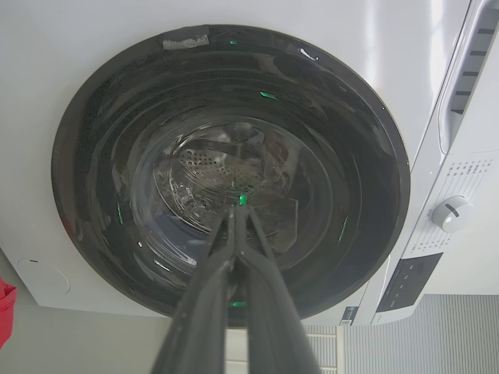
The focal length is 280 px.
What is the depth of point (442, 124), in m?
0.37
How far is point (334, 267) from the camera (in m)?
0.44
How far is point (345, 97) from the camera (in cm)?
30.7
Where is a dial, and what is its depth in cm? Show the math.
Location: (452, 212)
Edges: (441, 229), (465, 199)
Size in pixels = sqrt((465 - 441)^2 + (229 - 199)^2) = 38 px
Physical size: about 5.9 cm
Depth = focal length * physical size / size in pixels = 280 * 5.9 / 38 = 43.5 cm
